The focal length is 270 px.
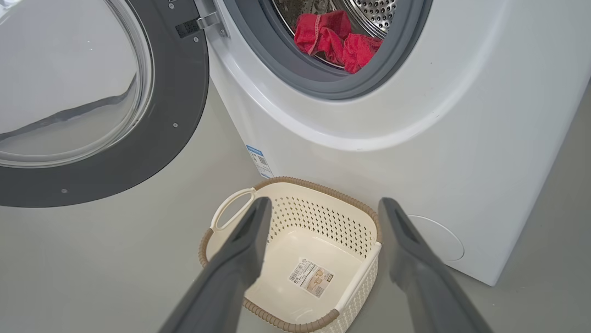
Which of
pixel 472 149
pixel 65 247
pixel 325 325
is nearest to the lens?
pixel 472 149

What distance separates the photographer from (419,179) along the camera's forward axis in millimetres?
347

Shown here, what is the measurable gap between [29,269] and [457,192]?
1022 mm

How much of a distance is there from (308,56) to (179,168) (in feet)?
2.12

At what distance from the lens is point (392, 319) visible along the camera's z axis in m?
0.41

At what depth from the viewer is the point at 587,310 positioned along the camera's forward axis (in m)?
0.33

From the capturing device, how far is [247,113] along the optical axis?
55.5cm

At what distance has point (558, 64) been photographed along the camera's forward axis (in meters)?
0.18

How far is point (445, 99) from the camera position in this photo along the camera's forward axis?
0.854ft

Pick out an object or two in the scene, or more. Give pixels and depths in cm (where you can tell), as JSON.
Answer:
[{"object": "clothes", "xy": [338, 41], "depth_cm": 41.9}, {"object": "basket", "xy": [294, 324]}]

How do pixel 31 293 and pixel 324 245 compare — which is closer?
pixel 324 245

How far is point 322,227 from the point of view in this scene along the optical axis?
54.8 centimetres

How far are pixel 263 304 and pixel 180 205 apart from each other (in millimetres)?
412

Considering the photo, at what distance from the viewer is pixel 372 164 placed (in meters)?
0.39

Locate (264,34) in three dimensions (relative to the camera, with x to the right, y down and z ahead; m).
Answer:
(-0.051, -0.213, 0.436)

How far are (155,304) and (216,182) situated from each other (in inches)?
13.50

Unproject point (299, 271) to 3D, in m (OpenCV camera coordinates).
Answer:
(0.007, 0.199, 0.512)

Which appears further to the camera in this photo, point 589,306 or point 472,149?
point 589,306
